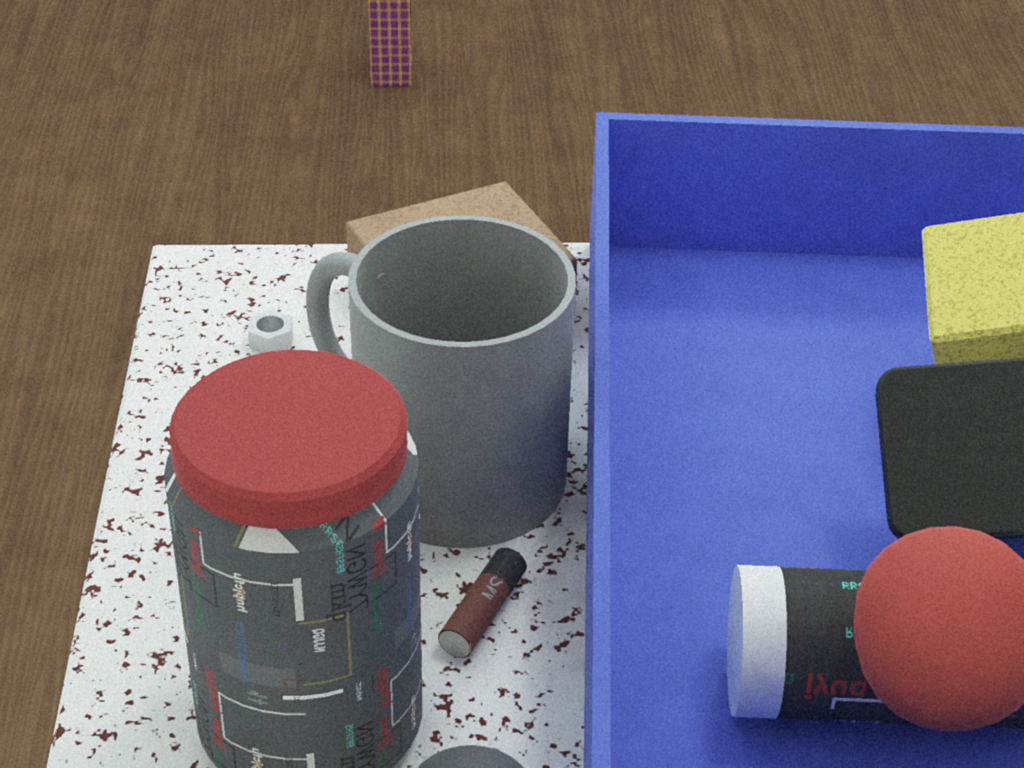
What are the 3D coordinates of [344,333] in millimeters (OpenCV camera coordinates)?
(-78, -23, 854)

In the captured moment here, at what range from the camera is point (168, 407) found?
0.810m

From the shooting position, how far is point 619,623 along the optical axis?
0.708 meters

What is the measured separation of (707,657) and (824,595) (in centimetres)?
6.8

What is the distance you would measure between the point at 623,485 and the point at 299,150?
4.721 ft

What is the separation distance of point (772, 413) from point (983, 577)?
0.238m

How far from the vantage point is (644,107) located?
7.334ft

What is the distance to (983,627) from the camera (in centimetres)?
57.2

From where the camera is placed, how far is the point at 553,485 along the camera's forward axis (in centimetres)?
75.1

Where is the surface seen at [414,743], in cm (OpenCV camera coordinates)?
(-3.5, 12.9, 66.3)

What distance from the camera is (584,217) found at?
6.705 feet

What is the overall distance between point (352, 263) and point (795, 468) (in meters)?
0.209

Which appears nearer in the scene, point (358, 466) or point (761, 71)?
point (358, 466)

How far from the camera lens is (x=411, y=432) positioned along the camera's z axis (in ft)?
2.331

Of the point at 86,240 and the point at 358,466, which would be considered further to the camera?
the point at 86,240

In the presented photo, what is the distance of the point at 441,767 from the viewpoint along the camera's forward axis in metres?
0.594

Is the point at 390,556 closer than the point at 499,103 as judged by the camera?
Yes
